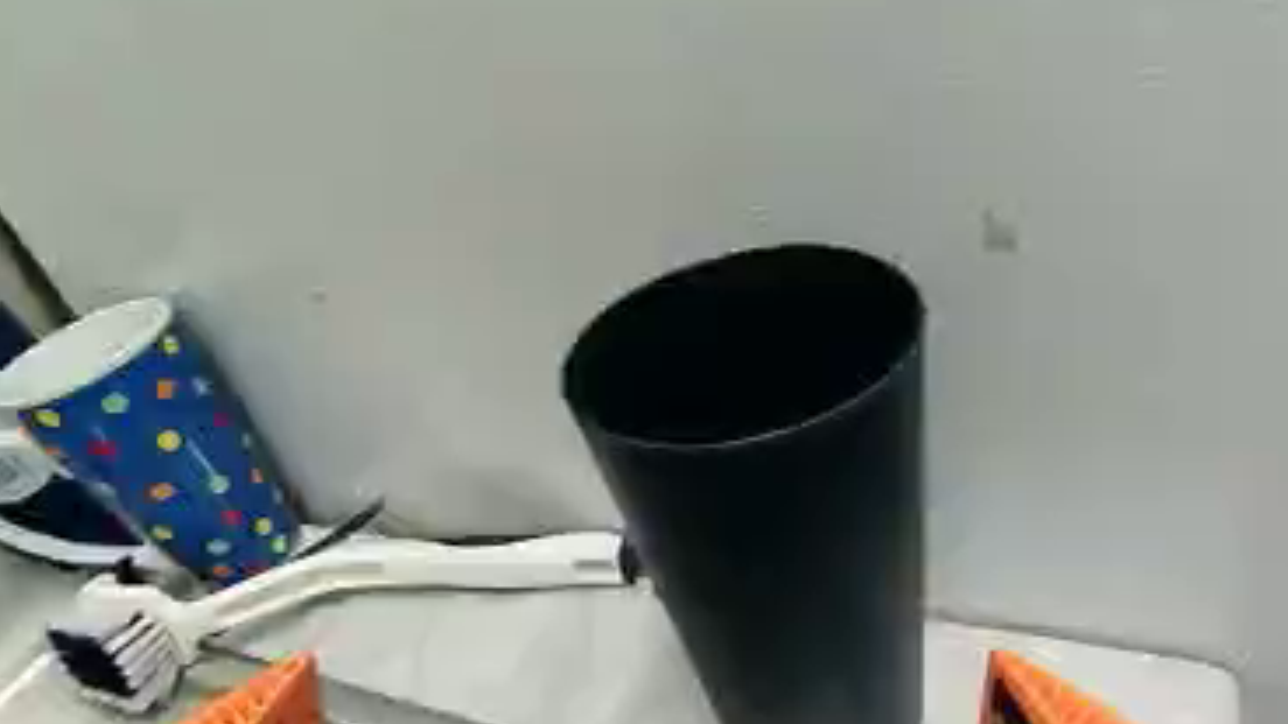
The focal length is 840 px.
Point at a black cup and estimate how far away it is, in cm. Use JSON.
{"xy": [747, 393], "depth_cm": 25.2}
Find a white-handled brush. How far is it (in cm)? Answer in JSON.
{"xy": [127, 645], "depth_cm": 38.4}
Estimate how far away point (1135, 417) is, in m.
0.245
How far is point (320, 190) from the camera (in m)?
0.323
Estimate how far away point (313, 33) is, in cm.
27.5
